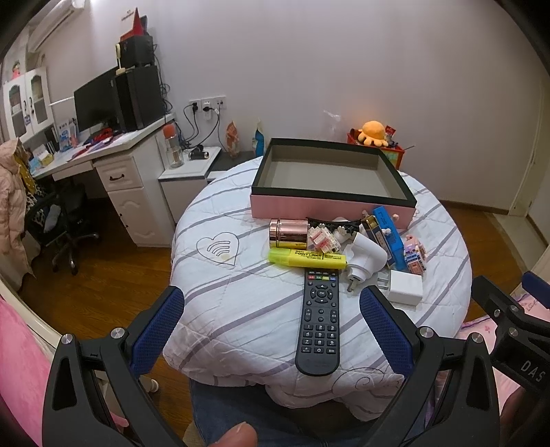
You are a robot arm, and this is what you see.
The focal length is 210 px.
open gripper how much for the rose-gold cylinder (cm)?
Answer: Close to 5.1 centimeters.
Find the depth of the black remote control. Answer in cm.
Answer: Maybe 18.2 centimeters.
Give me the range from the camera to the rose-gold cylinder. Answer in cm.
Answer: 28.3 centimeters from the camera.
